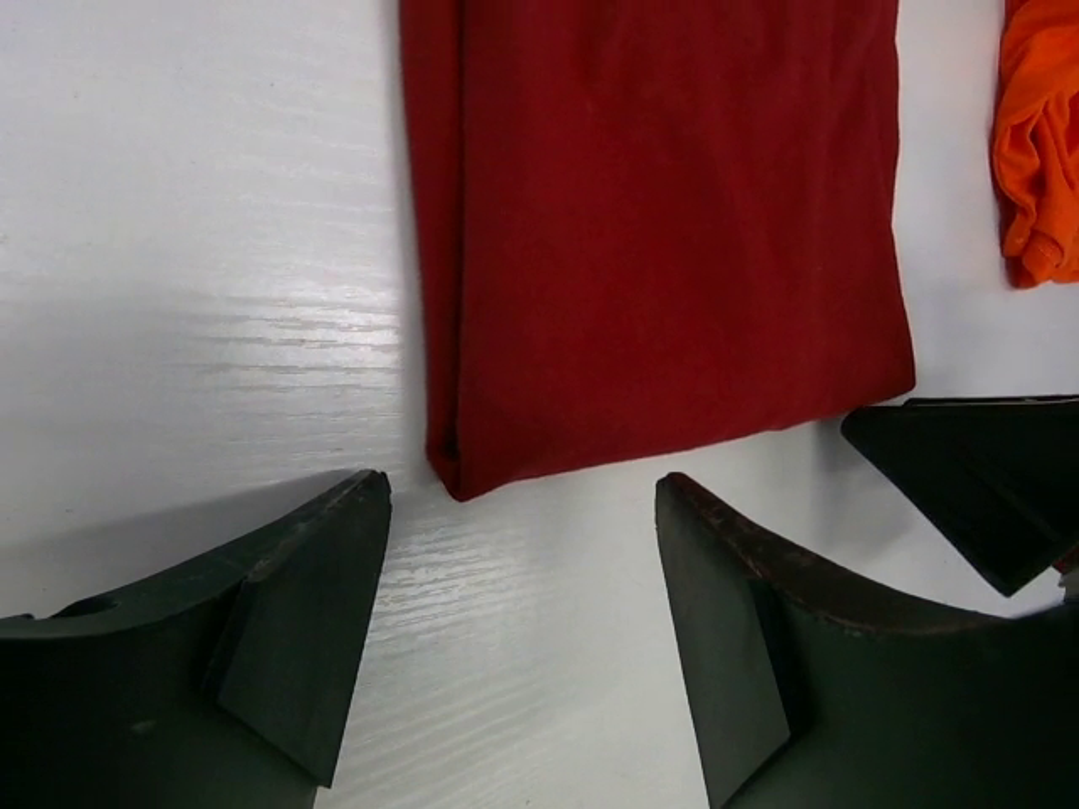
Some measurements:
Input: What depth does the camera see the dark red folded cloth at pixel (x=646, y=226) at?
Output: 0.186 m.
